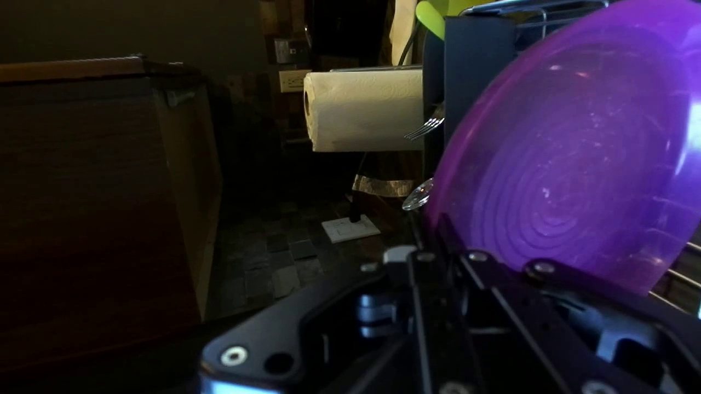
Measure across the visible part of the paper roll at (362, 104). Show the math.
Actual span ≈ 13.3 cm
Endpoints: (362, 71), (364, 150)
Span in pixels = √((364 − 362)² + (150 − 71)²) = 79 px
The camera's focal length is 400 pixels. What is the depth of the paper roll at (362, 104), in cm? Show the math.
Depth = focal length × actual span / span in pixels = 400 × 13.3 / 79 = 67.3 cm
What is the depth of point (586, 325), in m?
0.11
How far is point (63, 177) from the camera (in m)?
0.51
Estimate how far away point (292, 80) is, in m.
1.51
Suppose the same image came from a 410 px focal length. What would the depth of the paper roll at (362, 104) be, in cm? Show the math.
Depth = focal length × actual span / span in pixels = 410 × 13.3 / 79 = 69.0 cm
